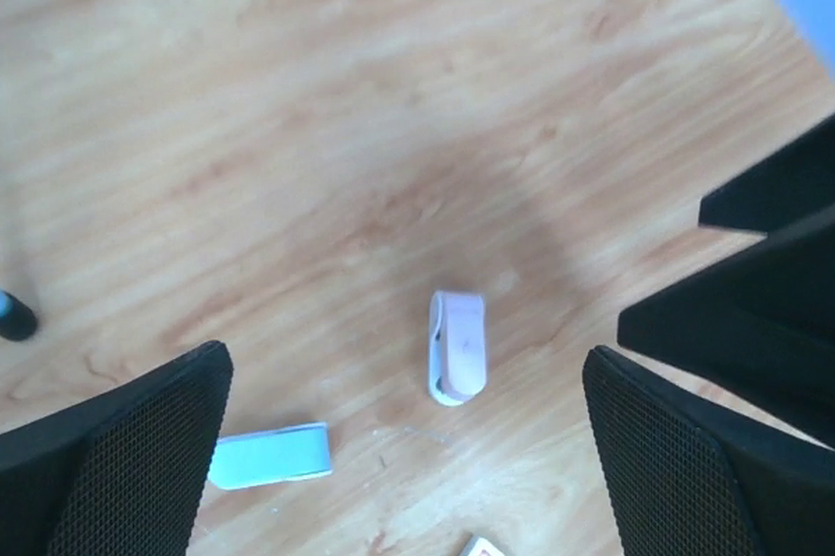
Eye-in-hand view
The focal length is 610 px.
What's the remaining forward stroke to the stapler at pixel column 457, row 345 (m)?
0.105 m.
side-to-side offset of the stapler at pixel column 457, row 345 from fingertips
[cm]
2.6 cm right.
